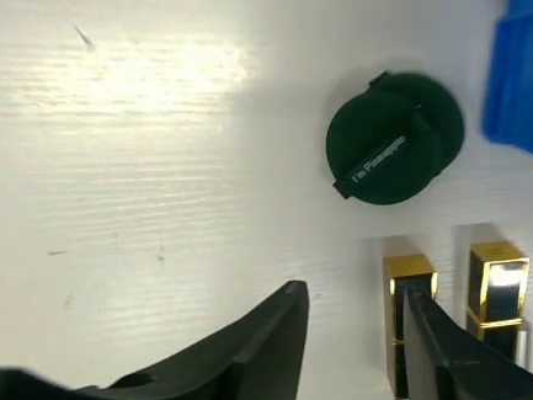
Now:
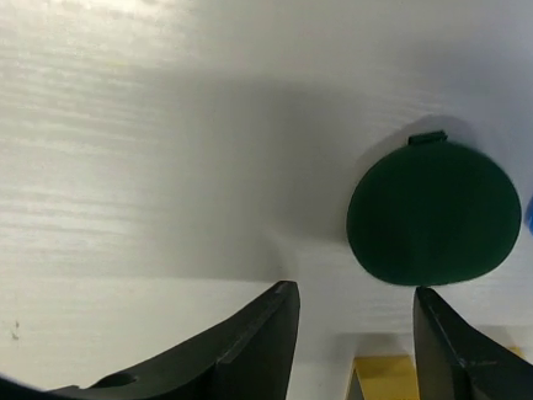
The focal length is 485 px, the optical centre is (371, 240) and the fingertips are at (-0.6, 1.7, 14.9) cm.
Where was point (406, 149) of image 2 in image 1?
[364, 93]
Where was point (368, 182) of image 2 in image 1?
[336, 128]
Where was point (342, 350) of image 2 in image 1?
[372, 252]
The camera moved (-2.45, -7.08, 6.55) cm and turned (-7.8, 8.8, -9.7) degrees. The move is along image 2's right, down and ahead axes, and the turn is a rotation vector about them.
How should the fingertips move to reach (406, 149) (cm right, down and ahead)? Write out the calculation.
In image 1: (364, 93)
Lens distortion: small
Corrected for the turn = (364, 93) rotated by (7.8, -8.8, 9.7) degrees = (319, 10)
Shift in y = 10 - 149 = -139 px
Pixels from centre = 10 - 240 = -230 px
Depth = (focal length * move down - pixels from centre * move ahead) / shift = (485 * (-7.08) - (-230) * 6.55) / (-139) = (-3433.8 - (-1506.5)) / (-139) = -1927.3 / (-139) = 13.9 cm
Right of the camera = (x - centre x) * depth / focal length = (406 - 371) * 13.9 / 485 = 1.0 cm
Down from the camera = (y - centre y) * depth / focal length = (149 - 240) * 13.9 / 485 = -2.6 cm
Offset = (right, down, depth) - fingertips = (1.0, -2.6, 13.9) - (-0.6, 1.7, 14.9) = (1.6, -4.3, -1.0) cm
Would the fingertips close on that exact spot? no
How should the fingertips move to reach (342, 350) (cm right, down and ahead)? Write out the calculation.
In image 1: (372, 252)
Lens distortion: small
Corrected for the turn = (372, 252) rotated by (7.8, -8.8, 9.7) degrees = (301, 179)
Shift in y = 179 - 350 = -171 px
Pixels from centre = 179 - 240 = -61 px
Depth = (focal length * move down - pixels from centre * move ahead) / shift = (485 * (-7.08) - (-61) * 6.55) / (-171) = (-3433.8 - (-399.55)) / (-171) = -3034.25 / (-171) = 17.7 cm
Right of the camera = (x - centre x) * depth / focal length = (342 - 371) * 17.7 / 485 = -1.1 cm
Down from the camera = (y - centre y) * depth / focal length = (350 - 240) * 17.7 / 485 = 4.0 cm
Offset = (right, down, depth) - fingertips = (-1.1, 4.0, 17.7) - (-0.6, 1.7, 14.9) = (-0.5, 2.3, 2.8) cm
Would the fingertips close on that exact spot? no
